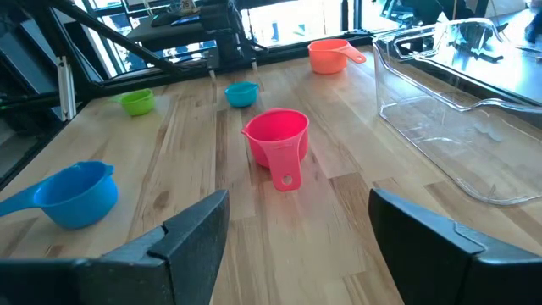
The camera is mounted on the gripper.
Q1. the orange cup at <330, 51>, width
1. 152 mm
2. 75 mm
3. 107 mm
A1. 3. 107 mm

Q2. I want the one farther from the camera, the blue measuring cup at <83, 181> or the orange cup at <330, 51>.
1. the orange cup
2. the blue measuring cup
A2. 1. the orange cup

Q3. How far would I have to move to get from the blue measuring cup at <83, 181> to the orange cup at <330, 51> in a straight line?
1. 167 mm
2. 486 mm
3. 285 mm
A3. 2. 486 mm

